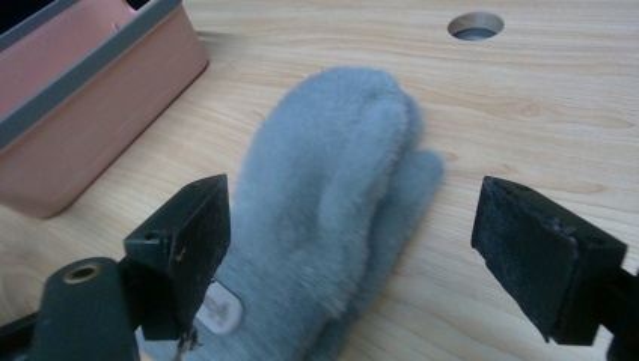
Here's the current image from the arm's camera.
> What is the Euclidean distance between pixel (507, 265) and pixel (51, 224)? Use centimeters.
35.6
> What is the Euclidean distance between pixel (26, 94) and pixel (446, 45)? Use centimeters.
48.5
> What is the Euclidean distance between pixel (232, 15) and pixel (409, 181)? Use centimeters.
38.5
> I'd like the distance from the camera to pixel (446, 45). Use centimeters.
31.4
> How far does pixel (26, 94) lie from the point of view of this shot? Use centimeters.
39.4
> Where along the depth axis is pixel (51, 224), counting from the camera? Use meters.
0.292
